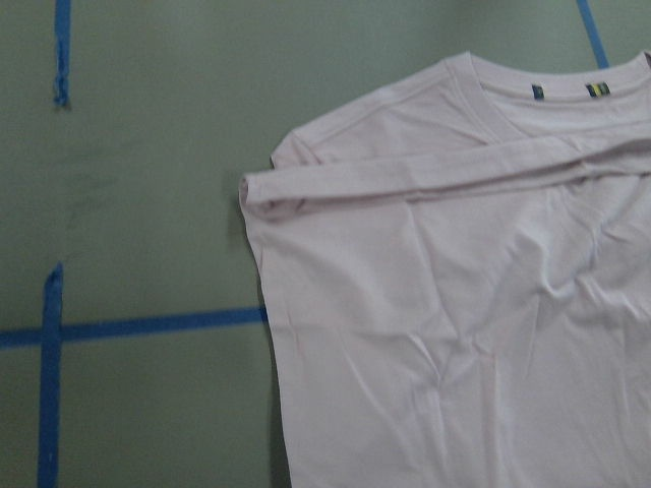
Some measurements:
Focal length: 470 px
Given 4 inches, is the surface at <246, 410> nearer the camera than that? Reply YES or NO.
NO
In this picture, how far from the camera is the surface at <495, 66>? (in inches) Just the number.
14.1
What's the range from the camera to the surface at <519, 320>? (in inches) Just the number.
11.8
